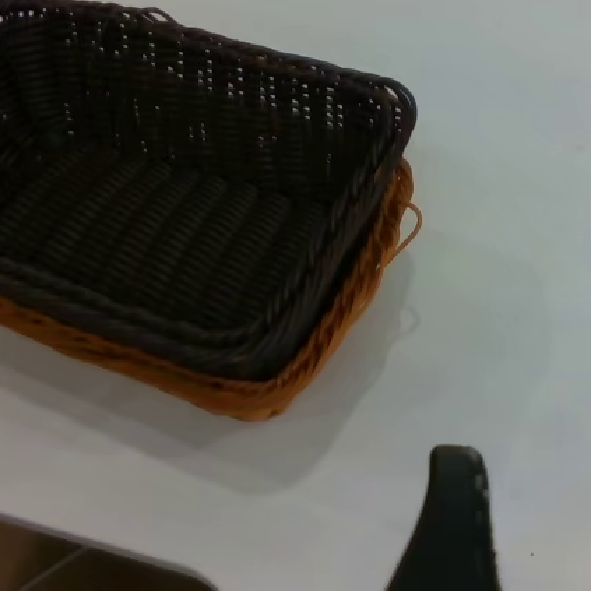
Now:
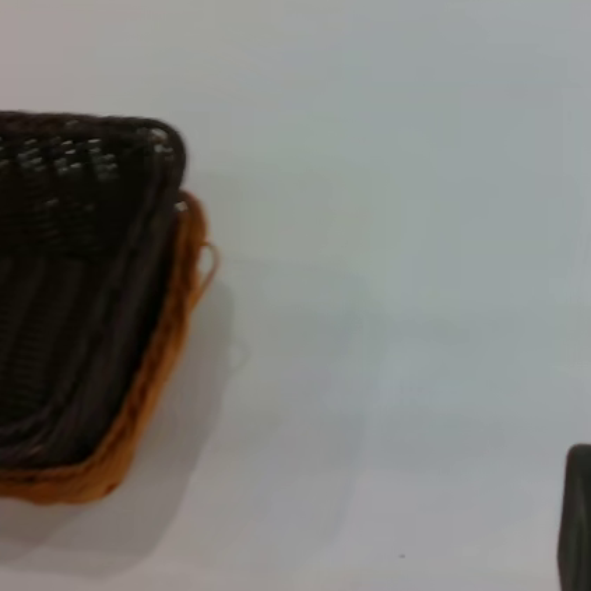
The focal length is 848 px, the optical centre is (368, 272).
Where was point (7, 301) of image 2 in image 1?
[213, 220]
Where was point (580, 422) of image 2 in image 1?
out of view
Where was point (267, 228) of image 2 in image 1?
[461, 208]
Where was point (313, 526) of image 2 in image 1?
hidden
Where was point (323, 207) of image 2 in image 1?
[520, 200]
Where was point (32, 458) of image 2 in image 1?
[228, 366]
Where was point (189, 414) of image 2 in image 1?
[355, 365]
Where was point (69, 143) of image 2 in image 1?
[305, 86]
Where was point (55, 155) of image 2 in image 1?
[292, 96]
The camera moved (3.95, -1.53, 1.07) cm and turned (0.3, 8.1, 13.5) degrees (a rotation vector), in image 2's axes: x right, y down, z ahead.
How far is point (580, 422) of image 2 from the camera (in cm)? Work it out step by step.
Same point in image 1: out of view, so can't triangulate
Estimated depth ≈ 50.3 cm
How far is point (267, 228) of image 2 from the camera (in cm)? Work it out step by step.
Same point in image 1: (461, 208)
Lens distortion: small
Corrected for the turn = (461, 208) rotated by (-0.3, -8.1, -13.5) degrees = (325, 207)
Parallax in x = 325 − 267 = 58 px
Pixels from centre = 325 − 368 = -43 px
Depth = (focal length × move right − pixels from centre × move ahead) ÷ parallax = (848 × 3.95 − (-43) × 1.07) ÷ 58 = (3349.6 − (-46.01)) ÷ 58 = 3395.61 ÷ 58 = 58.5 cm
